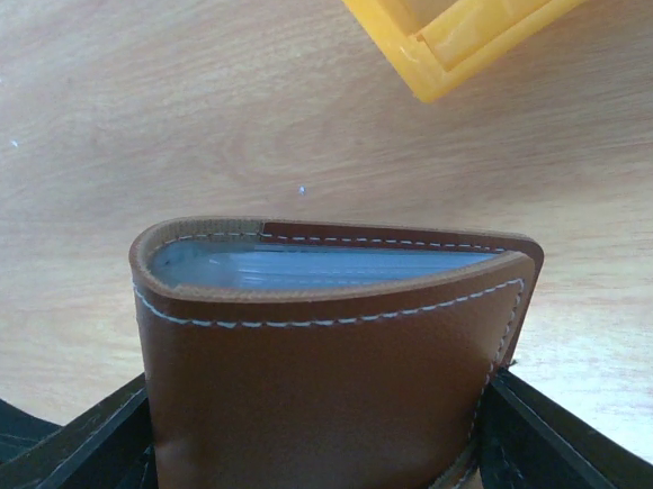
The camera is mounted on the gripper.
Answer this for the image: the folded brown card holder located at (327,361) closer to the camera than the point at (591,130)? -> Yes
